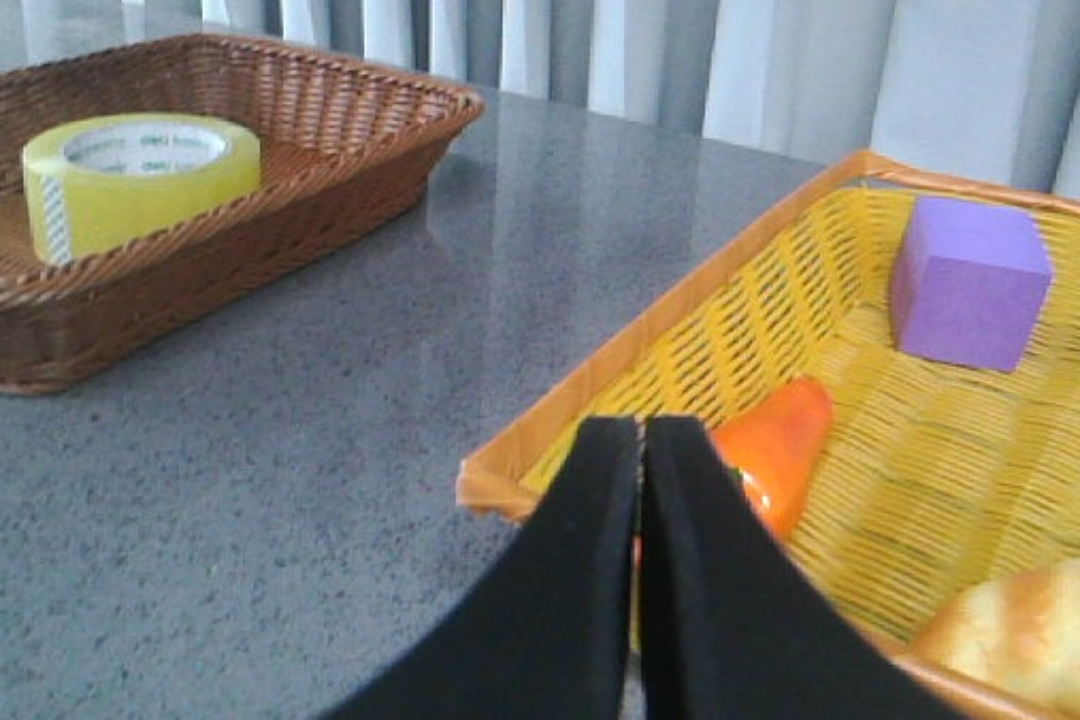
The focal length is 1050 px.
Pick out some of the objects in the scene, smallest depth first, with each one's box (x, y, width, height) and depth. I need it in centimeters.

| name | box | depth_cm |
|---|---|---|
| orange carrot | [711, 375, 122, 166] | 37.8 |
| purple cube | [890, 196, 162, 175] | 49.2 |
| yellow tape roll | [21, 113, 239, 151] | 52.1 |

